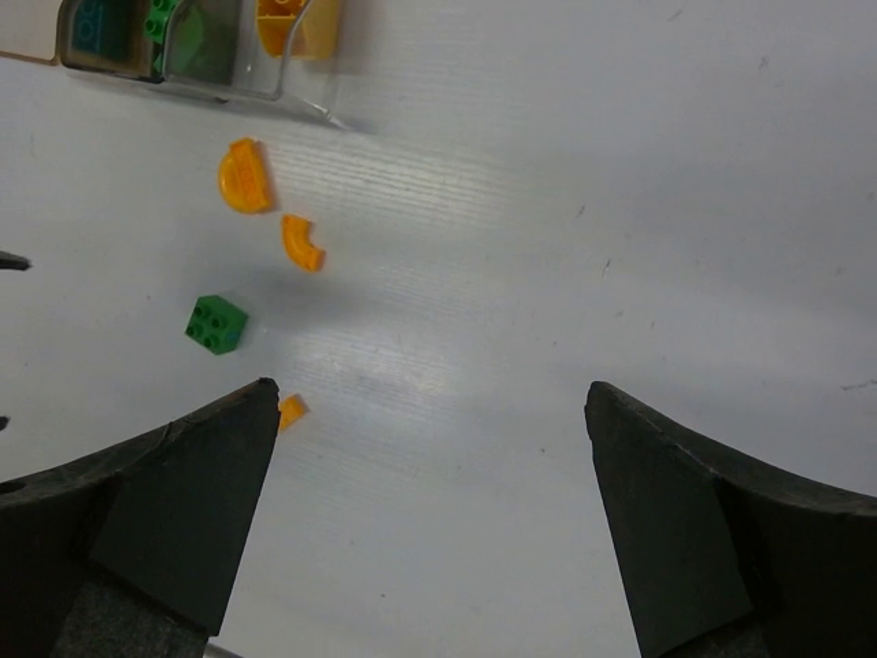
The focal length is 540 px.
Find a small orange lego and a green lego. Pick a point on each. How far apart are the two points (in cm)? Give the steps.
Small orange lego: pixel (244, 188), depth ≈ 37.2 cm
Green lego: pixel (217, 322), depth ≈ 38.3 cm
Gap across the image ≈ 9.6 cm
Depth gap = 38.3 - 37.2 = 1.1 cm
Total distance = sqrt(gap across the image^2 + depth gap^2) = sqrt(9.6^2 + 1.1^2) = 9.7 cm
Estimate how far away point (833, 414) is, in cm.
29.7
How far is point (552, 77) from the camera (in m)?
0.315
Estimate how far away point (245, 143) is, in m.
0.366
